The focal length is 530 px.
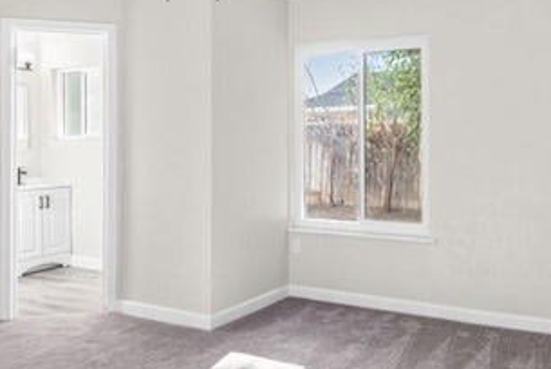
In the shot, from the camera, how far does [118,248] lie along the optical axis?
4473mm

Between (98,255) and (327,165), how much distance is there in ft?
9.51

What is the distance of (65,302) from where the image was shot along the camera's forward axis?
492 cm

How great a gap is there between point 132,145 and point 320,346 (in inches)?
84.1

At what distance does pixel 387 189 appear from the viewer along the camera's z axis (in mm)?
4336

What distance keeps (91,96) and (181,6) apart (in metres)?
2.50

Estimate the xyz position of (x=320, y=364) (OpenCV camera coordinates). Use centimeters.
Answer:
(30, 109, 328)

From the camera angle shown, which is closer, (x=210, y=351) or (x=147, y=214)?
(x=210, y=351)

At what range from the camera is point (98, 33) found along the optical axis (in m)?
4.43

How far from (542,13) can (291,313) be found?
2941 mm

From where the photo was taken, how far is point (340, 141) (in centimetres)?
458

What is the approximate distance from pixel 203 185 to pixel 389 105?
162 cm

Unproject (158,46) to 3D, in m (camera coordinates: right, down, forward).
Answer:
(-0.87, -1.07, 4.20)

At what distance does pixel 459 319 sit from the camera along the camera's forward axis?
388 centimetres

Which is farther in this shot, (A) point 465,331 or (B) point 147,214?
(B) point 147,214

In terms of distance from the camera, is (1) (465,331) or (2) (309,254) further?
(2) (309,254)

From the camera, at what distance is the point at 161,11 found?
164 inches

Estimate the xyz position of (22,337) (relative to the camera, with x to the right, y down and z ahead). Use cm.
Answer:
(-171, 105, 407)

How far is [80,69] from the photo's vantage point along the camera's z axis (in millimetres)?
6107

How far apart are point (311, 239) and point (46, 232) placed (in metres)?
3.03

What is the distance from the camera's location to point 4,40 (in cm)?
437
